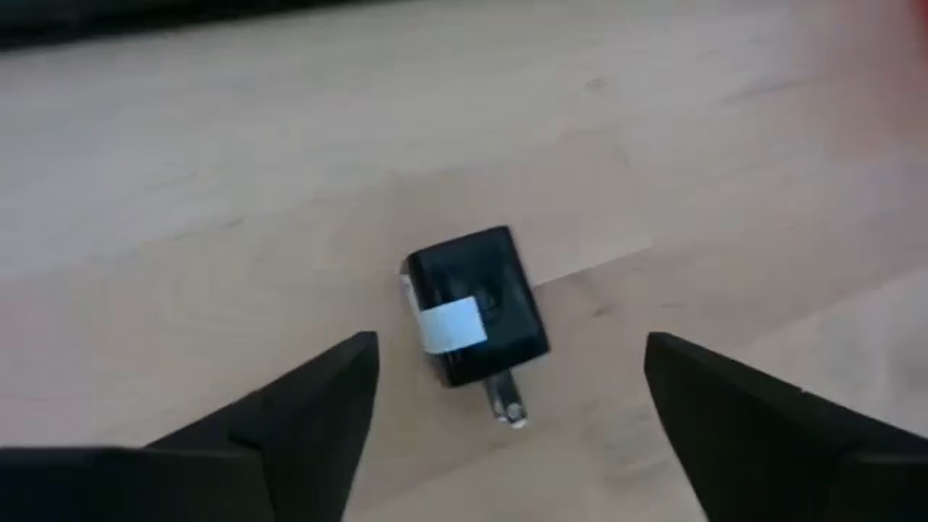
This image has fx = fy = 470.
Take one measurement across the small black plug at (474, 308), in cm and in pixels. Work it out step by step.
Actual size ≈ 5.7 cm
Endpoints: (453, 240), (511, 424)
Size in pixels = sqrt((511 - 453)^2 + (424 - 240)^2) = 193 px
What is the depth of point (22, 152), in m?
0.133
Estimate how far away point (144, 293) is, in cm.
13.5
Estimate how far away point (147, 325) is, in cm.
13.5
